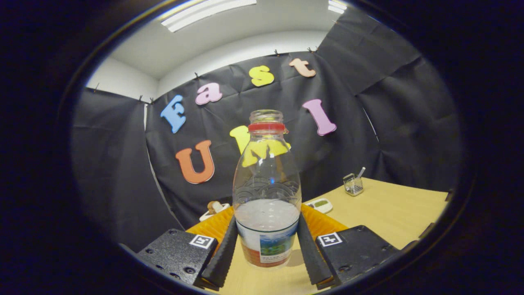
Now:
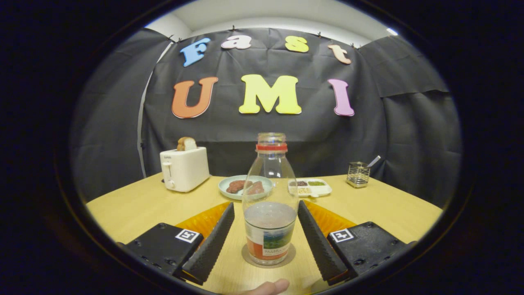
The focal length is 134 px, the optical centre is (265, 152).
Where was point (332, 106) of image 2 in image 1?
[315, 129]
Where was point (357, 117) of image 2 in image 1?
[341, 125]
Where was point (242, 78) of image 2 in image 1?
[230, 133]
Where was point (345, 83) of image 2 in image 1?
[318, 100]
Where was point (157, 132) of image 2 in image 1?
[181, 198]
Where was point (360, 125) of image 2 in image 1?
[346, 131]
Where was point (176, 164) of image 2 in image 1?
hidden
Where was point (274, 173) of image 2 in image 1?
moved
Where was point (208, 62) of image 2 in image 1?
[193, 124]
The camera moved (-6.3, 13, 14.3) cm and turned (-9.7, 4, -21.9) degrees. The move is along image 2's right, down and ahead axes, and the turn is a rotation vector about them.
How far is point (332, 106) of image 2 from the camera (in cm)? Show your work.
In image 1: (315, 129)
Lens distortion: too large to triangulate
Estimated depth ≈ 69.6 cm
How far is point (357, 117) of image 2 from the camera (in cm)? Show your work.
In image 1: (341, 125)
Lens distortion: too large to triangulate
Estimated depth ≈ 71.0 cm
